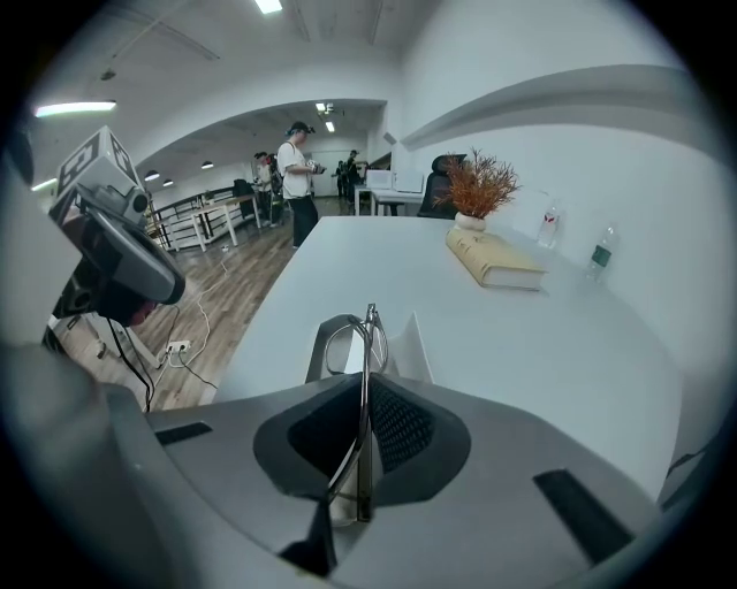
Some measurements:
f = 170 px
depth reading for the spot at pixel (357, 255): 0.37 m.
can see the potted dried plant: Yes.
